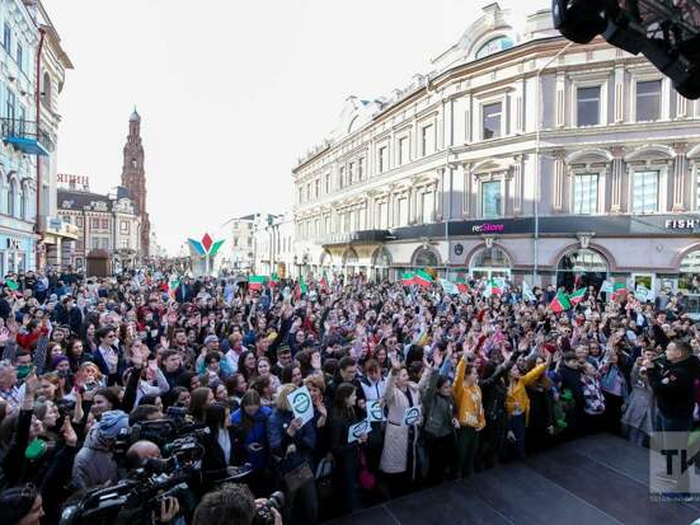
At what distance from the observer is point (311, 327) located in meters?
10.7

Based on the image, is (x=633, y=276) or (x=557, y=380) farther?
(x=633, y=276)

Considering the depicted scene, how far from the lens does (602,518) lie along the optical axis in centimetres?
462

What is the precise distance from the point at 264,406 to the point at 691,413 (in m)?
5.30

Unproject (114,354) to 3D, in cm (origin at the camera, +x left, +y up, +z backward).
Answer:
(372, -145, -659)

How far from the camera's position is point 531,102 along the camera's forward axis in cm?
2326

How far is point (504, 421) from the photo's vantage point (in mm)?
5734

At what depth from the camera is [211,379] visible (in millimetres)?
5315

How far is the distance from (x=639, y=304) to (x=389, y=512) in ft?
43.5

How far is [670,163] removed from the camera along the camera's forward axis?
2052cm

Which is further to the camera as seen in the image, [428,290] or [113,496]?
[428,290]

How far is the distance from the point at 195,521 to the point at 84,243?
9085 centimetres

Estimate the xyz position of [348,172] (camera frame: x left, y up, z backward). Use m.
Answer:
(0.11, 8.56, -39.47)

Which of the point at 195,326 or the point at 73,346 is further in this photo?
the point at 195,326

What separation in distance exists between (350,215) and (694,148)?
25.0m

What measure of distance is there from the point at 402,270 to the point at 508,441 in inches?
972

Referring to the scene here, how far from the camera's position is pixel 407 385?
506 centimetres

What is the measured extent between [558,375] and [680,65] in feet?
15.9

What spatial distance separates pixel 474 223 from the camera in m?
25.2

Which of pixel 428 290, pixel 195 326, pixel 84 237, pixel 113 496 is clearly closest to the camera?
pixel 113 496

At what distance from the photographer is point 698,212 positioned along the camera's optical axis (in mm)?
19769

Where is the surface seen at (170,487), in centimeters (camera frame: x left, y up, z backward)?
(113, -142, -263)

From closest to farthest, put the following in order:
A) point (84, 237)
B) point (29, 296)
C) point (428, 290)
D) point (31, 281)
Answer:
point (29, 296), point (31, 281), point (428, 290), point (84, 237)
